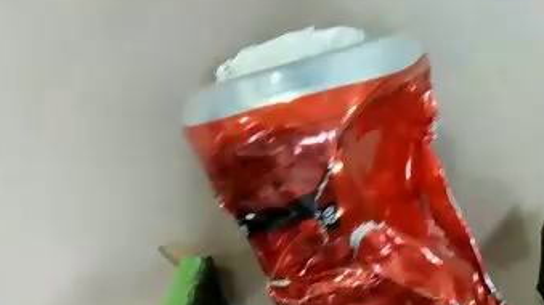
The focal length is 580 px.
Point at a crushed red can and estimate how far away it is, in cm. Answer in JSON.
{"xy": [312, 146], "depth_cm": 10.4}
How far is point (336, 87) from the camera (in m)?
0.101
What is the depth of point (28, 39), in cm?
13.8
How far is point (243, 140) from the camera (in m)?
0.104
